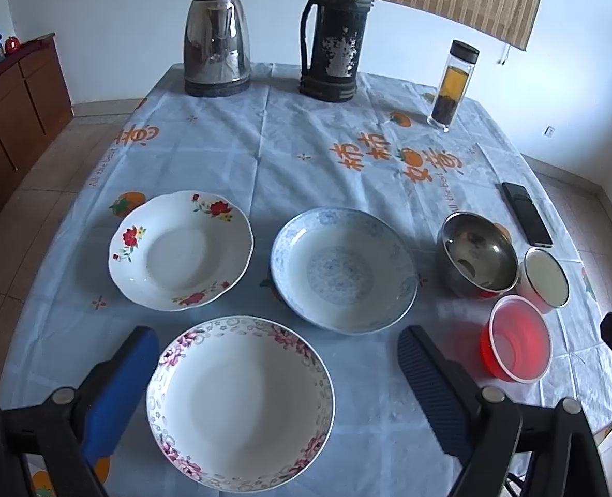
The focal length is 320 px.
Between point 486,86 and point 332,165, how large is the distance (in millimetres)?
2046

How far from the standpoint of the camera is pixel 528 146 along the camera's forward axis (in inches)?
83.32

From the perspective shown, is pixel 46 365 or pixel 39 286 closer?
pixel 46 365

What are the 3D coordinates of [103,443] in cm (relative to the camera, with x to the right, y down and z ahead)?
(-5.5, 5.6, 6.3)

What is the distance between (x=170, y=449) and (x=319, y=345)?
0.615 feet

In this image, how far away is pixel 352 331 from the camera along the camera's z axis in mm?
323

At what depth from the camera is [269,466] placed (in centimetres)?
24.0

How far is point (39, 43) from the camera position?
1.210 m

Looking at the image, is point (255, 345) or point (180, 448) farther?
point (255, 345)

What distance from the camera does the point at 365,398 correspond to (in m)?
0.303

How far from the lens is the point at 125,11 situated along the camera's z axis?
4.436 feet

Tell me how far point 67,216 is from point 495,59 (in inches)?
95.68

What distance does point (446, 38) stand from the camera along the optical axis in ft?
5.103

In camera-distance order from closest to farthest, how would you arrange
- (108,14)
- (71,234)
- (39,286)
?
(39,286) < (71,234) < (108,14)

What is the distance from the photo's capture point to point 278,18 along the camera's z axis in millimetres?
1518

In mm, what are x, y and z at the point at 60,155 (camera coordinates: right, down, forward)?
(-1655, -631, 1602)

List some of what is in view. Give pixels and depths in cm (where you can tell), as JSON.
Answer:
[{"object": "steel kettle", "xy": [215, 43], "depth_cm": 54.5}, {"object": "black thermos", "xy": [334, 30], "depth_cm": 53.3}, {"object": "red-flowered plate", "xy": [181, 251], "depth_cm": 37.5}, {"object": "white cup", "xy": [543, 284], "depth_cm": 41.8}, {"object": "glass tea bottle", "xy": [451, 85]}, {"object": "blue-patterned plate", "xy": [345, 270], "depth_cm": 39.1}]

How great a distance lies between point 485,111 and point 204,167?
86.5 centimetres
